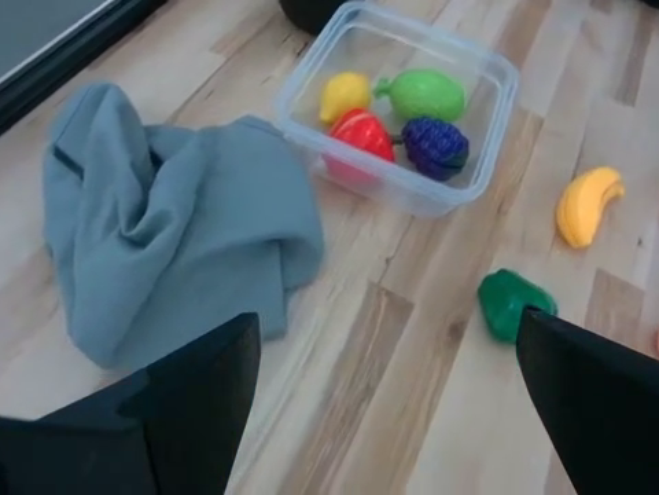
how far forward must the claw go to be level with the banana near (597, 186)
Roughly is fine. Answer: Close to 29 centimetres.
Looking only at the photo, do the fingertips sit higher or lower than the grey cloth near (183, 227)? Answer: In the photo, the fingertips appear lower than the grey cloth near (183, 227).
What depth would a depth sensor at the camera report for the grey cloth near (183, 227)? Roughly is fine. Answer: Estimated at 28 centimetres.
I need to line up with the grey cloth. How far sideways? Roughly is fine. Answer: For the grey cloth: 11 centimetres left.
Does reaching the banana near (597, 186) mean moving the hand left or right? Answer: Right for the banana near (597, 186).
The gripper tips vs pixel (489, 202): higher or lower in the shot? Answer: The gripper tips are lower in the shot.
